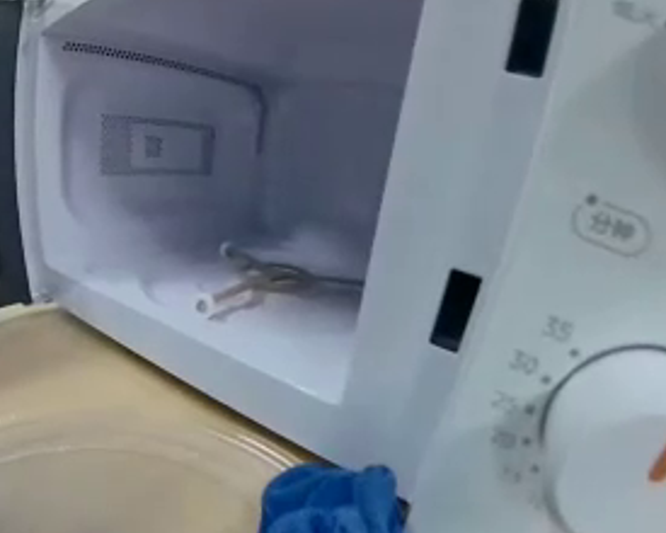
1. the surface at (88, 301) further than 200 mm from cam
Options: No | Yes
Yes
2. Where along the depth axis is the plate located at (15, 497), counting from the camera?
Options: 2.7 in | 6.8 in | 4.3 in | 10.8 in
4.3 in
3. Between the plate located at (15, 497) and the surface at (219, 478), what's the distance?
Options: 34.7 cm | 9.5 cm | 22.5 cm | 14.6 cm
9.5 cm
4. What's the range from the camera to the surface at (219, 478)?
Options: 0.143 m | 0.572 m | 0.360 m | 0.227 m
0.143 m
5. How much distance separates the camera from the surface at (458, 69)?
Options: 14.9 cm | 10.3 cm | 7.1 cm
10.3 cm
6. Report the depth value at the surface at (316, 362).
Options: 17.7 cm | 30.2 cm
17.7 cm
